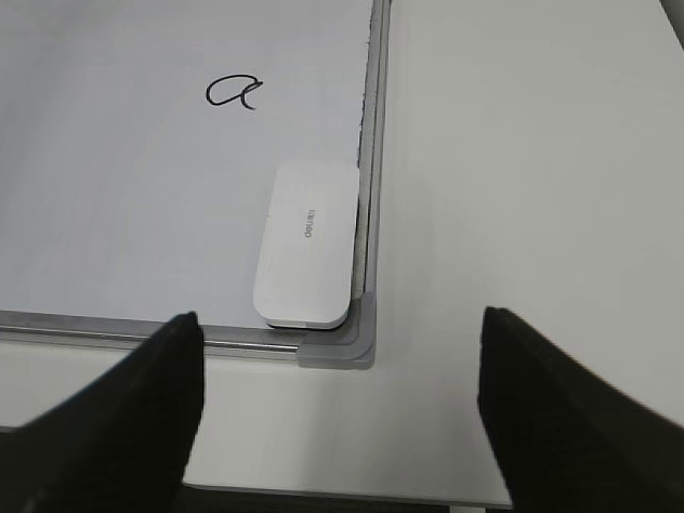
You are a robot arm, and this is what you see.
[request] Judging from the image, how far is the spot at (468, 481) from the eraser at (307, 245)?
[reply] Around 169 mm
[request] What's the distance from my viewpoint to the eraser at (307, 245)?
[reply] Around 352 mm
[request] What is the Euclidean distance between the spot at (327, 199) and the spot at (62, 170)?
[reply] Around 222 mm
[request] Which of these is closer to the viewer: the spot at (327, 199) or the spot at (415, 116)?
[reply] The spot at (327, 199)
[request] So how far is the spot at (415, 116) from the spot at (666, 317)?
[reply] Around 241 mm
